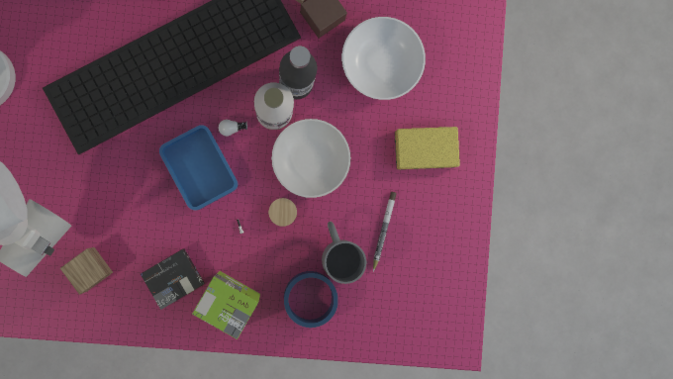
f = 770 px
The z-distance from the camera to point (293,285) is 130 centimetres.
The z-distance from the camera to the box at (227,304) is 121 centimetres.
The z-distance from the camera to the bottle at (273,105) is 119 centimetres.
